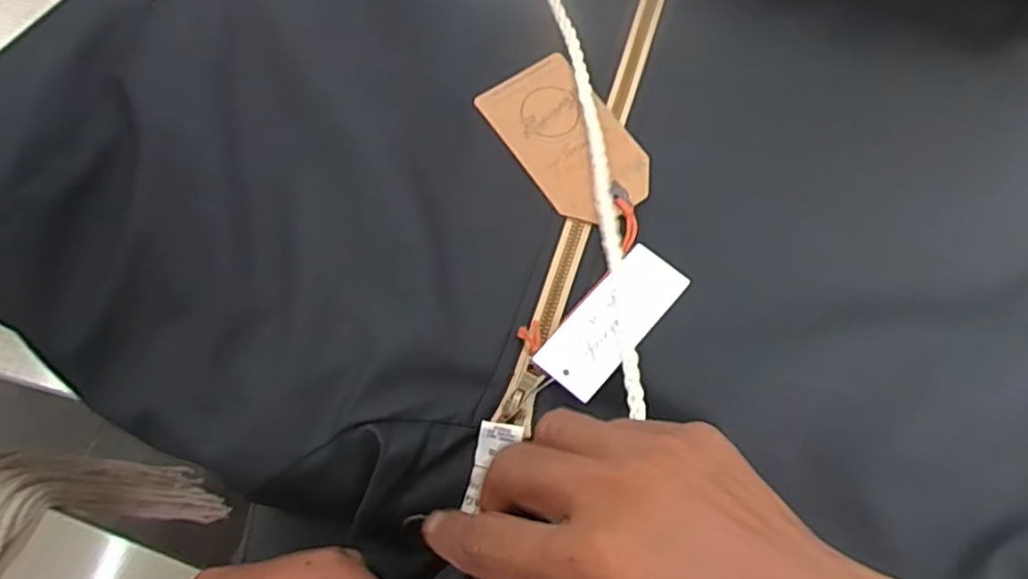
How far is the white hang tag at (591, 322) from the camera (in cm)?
31.1
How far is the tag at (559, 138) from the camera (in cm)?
35.1
